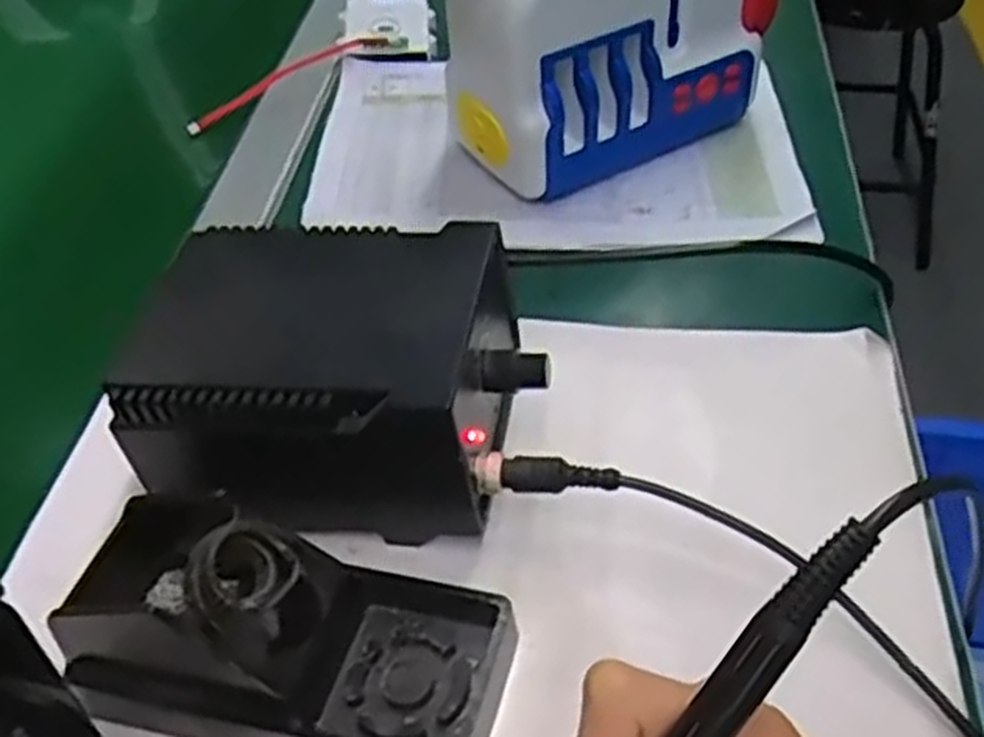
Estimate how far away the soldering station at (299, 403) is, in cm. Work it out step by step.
Edges: (104, 384), (547, 384)
True span: about 19.4 cm
Span in pixels = 547 - 104 = 443 px
Focal length: about 970 px
Depth = focal length * true span / span in pixels = 970 * 19.4 / 443 = 42.5 cm
